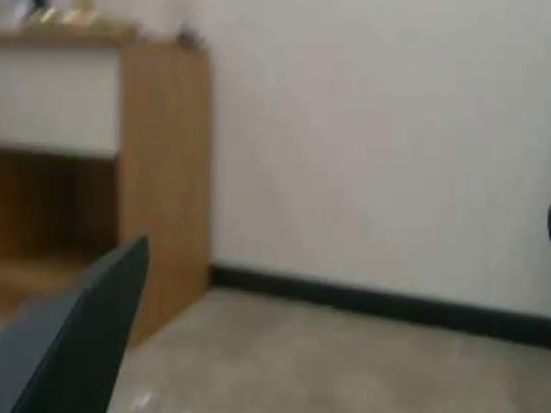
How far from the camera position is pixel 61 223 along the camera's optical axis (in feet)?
4.214

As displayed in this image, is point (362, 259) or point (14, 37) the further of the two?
point (362, 259)

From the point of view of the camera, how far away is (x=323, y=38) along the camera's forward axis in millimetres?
1085

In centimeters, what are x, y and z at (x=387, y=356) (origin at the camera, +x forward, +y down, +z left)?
(95.9, 21.5, -21.6)

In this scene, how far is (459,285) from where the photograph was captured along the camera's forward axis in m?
1.041

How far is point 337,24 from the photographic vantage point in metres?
1.070

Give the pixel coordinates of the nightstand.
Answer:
(77,165)

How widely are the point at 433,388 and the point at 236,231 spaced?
546 millimetres

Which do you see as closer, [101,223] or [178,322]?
[178,322]

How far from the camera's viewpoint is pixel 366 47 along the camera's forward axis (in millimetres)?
1052

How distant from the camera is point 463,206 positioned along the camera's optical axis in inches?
40.05

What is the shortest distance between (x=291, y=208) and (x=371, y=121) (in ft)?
0.785

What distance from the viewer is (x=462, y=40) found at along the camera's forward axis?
0.977 meters

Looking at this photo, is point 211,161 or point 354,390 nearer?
point 354,390

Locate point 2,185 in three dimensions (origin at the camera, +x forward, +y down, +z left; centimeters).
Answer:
(112.3, -3.6, 58.7)

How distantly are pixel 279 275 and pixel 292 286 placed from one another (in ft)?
0.122

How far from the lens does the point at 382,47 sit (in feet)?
3.410

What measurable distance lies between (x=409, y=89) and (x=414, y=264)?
282 mm
